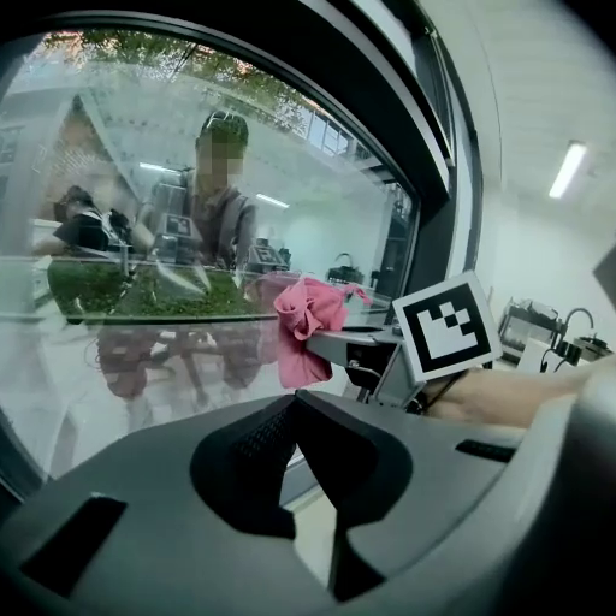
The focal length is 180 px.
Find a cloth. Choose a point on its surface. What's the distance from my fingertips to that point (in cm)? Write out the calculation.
Where the fingertips would meet: at (307, 388), depth ≈ 11.0 cm
Cloth: at (308, 320), depth ≈ 19.6 cm
Forward = object depth − fingertip depth = 19.6 − 11.0 = 8.6 cm
Right of the fingertips ≈ 0.7 cm
Down from the fingertips ≈ -3.7 cm
Distance = √(forward² + right² + down²) = √(8.6² + 0.7² + (-3.7)²) = 9.4 cm
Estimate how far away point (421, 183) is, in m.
0.326
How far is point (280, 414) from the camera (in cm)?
8.3
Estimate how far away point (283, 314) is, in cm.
18.5
